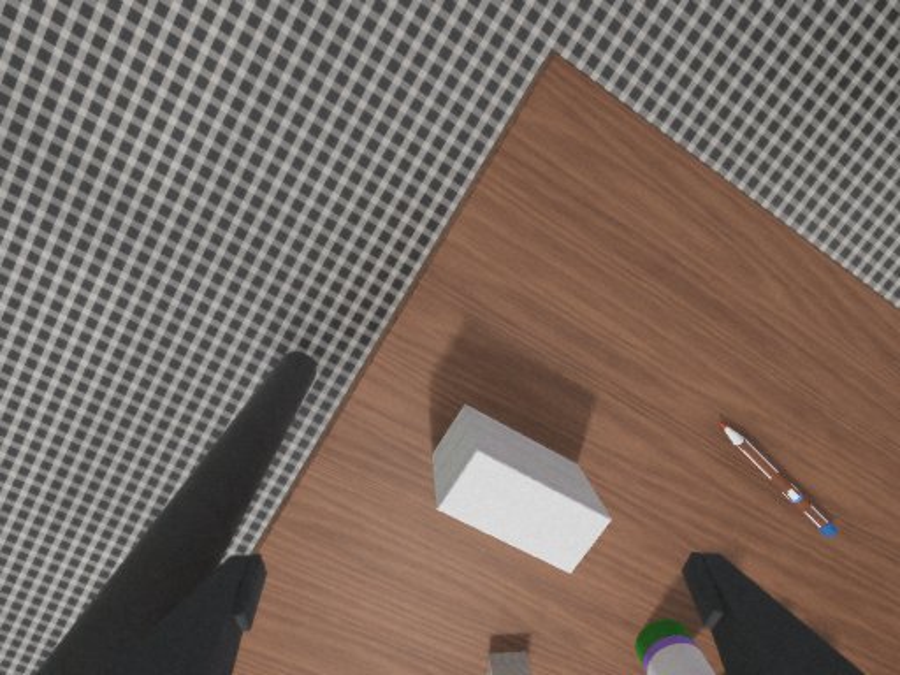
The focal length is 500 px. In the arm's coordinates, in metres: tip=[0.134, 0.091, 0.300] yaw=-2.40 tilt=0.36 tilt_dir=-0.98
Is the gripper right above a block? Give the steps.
Block: pixel (515, 491)
Where the gripper would land: (435, 335)
Gap right in the picture ~ 0.043 m
Gap up in the picture ~ -0.073 m
Picture right, in the arm's axes = (cos(yaw), sin(yaw)) = (cos(-2.40), sin(-2.40)) = (-0.737, -0.675)
Picture up, in the arm's axes = (-sin(yaw), cos(yaw)) = (0.675, -0.737)
Move = gap right * picture right + gap up * picture up = 0.043 * (-0.737, -0.675) + (-0.073) * (0.675, -0.737) = (-0.081, 0.025) m
Target = tip + move = (0.134, 0.091) + (-0.081, 0.025) = (0.053, 0.116) m
Length of the move = sqrt((-0.081)**2 + 0.025**2) = 0.085 m
Lined up (within 0.02 m)? 0.085 >= 0.02, so no
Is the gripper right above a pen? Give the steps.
Pen: pixel (781, 482)
Where the gripper would land: (435, 335)
Gap right in the picture ~ 0.249 m
Gap up in the picture ~ -0.109 m
Picture right, in the arm's axes = (cos(yaw), sin(yaw)) = (cos(-2.40), sin(-2.40)) = (-0.737, -0.675)
Picture up, in the arm's axes = (-sin(yaw), cos(yaw)) = (0.675, -0.737)
Move = gap right * picture right + gap up * picture up = 0.249 * (-0.737, -0.675) + (-0.109) * (0.675, -0.737) = (-0.257, -0.088) m
Target = tip + move = (0.134, 0.091) + (-0.257, -0.088) = (-0.123, 0.003) m
Length of the move = sqrt((-0.257)**2 + (-0.088)**2) = 0.272 m
Lined up (within 0.02 m)? 0.272 >= 0.02, so no
